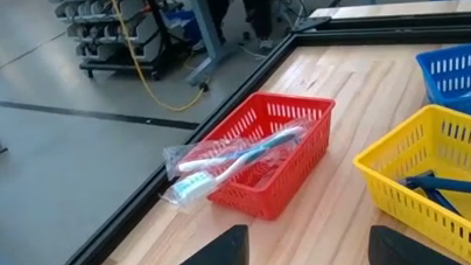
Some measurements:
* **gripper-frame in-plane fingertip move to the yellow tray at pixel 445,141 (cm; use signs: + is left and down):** [-15.3, 3.5]
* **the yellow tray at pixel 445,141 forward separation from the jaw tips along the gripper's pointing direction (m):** 0.260
